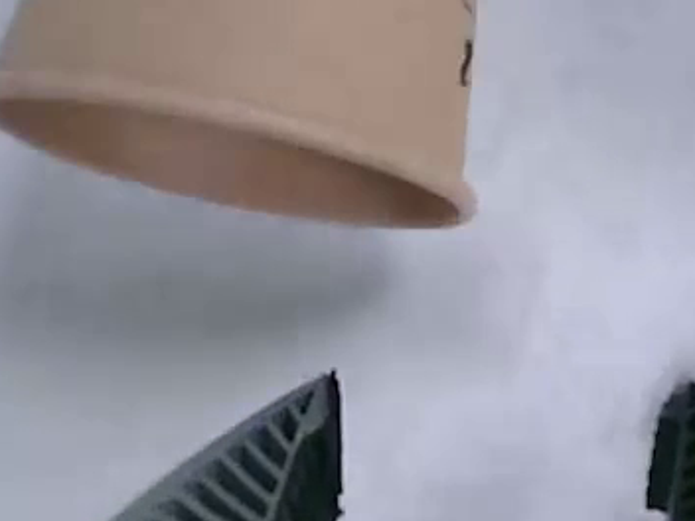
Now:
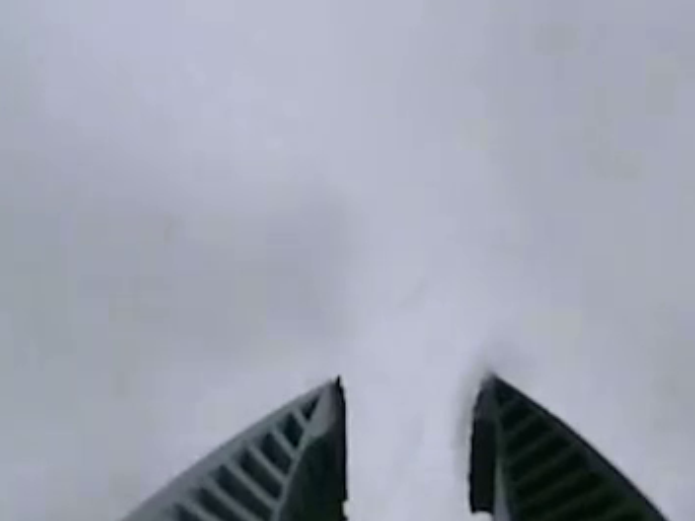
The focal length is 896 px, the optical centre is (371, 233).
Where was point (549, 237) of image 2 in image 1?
[623, 54]
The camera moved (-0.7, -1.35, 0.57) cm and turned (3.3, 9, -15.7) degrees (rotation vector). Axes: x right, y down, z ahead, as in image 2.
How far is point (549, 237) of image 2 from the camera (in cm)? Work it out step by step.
In image 1: (623, 54)
Lens distortion: small
Corrected for the turn = (623, 54) rotated by (-3.3, -9, 15.7) degrees = (507, 165)
Shift in y = 165 − 237 = -72 px
Pixels from centre = 165 − 233 = -68 px
Depth = (focal length × move down − pixels from centre × move ahead) ÷ shift = (896 × (-1.35) − (-68) × 0.57) ÷ (-72) = (-1209.6 − (-38.76)) ÷ (-72) = -1170.84 ÷ (-72) = 16.3 cm
